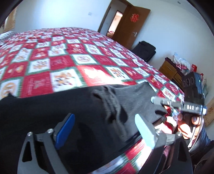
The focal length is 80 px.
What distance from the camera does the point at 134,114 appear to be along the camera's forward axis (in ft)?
0.57

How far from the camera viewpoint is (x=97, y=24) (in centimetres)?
183.5

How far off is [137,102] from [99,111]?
10.8cm

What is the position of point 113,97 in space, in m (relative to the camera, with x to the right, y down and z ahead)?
(0.020, 0.015, 0.183)

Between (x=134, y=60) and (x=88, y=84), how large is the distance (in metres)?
0.44

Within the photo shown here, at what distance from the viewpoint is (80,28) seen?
109.5cm

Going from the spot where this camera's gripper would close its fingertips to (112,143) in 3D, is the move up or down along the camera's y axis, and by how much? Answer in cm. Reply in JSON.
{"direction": "down", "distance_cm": 5.7}

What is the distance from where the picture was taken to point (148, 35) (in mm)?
1720

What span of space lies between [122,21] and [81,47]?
289.8cm

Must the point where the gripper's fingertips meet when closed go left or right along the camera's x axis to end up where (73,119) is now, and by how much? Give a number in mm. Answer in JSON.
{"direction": "left", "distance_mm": 41}

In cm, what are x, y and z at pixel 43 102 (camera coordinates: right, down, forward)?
(-10.3, 2.0, 11.0)

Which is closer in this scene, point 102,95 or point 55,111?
point 55,111

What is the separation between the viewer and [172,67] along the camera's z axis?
1.07 m

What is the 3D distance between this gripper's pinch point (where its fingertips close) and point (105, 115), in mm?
22

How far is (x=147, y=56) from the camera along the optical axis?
178.8 centimetres

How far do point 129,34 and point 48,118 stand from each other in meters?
2.85

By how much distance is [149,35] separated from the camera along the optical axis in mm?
1681

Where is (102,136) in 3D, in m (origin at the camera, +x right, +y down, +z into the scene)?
(-0.003, 0.077, 0.123)

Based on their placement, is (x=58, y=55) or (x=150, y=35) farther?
(x=150, y=35)

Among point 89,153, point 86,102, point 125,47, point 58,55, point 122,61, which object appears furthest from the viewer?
point 125,47

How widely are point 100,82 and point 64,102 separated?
120 millimetres

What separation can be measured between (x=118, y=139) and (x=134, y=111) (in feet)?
0.26

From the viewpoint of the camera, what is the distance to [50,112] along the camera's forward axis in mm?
106

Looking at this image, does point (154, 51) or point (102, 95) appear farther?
point (154, 51)

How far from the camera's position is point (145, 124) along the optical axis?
3.12 inches

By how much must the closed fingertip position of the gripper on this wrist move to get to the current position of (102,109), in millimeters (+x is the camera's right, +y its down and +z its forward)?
(-3, 1, 24)

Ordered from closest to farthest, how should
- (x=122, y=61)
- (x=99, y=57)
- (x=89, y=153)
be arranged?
(x=89, y=153) < (x=99, y=57) < (x=122, y=61)
